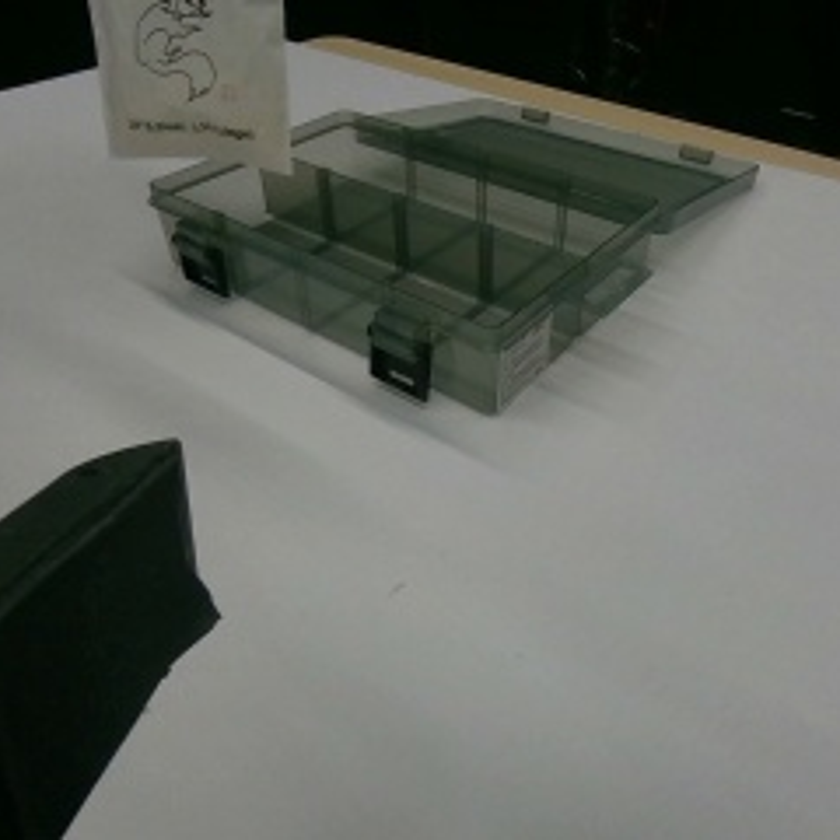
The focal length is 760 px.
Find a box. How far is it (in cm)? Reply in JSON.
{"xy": [446, 246], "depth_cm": 34.1}
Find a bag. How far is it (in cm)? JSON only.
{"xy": [187, 71], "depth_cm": 25.6}
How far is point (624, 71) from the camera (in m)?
1.75
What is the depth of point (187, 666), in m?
0.20
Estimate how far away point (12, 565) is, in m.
0.06
